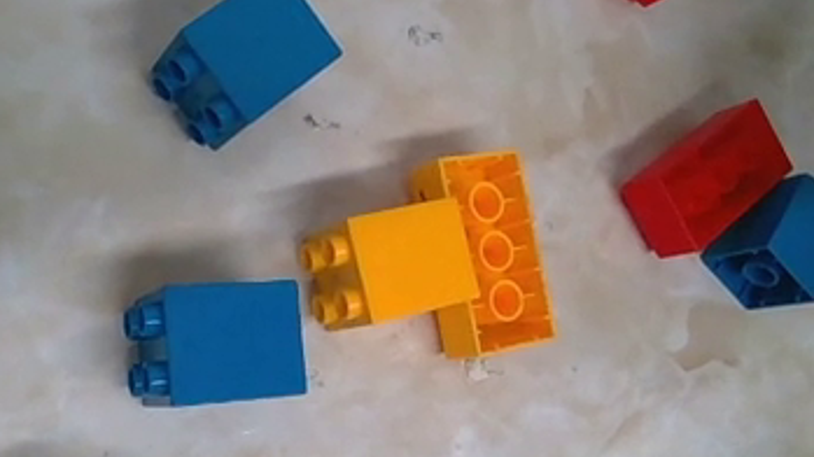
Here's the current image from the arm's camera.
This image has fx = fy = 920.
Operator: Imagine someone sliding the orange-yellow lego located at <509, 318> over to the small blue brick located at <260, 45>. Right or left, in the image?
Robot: left
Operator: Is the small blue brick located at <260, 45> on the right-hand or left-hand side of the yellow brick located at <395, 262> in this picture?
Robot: left
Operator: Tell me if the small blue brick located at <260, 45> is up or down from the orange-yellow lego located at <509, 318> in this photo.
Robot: up
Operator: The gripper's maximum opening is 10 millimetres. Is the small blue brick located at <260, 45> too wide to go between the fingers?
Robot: Yes
